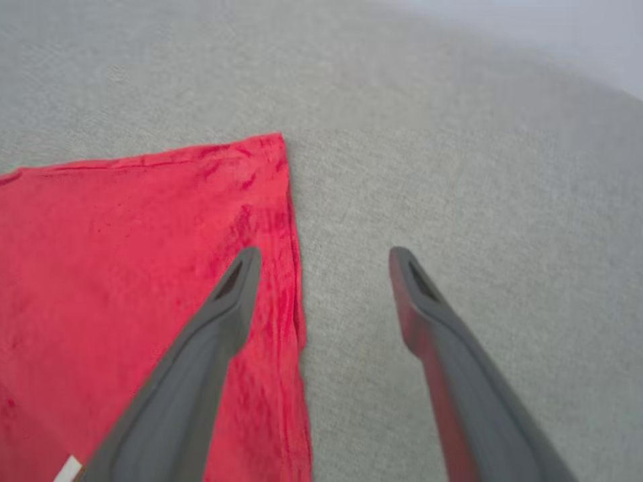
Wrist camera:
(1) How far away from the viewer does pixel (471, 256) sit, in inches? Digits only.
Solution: 9.4
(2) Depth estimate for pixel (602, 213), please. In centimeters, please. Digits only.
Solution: 25.8
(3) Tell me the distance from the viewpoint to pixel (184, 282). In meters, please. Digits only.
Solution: 0.220
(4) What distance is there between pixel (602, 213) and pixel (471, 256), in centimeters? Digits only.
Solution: 12.2
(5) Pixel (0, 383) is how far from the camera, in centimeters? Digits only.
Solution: 19.9
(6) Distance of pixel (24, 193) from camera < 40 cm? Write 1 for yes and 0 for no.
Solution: 1
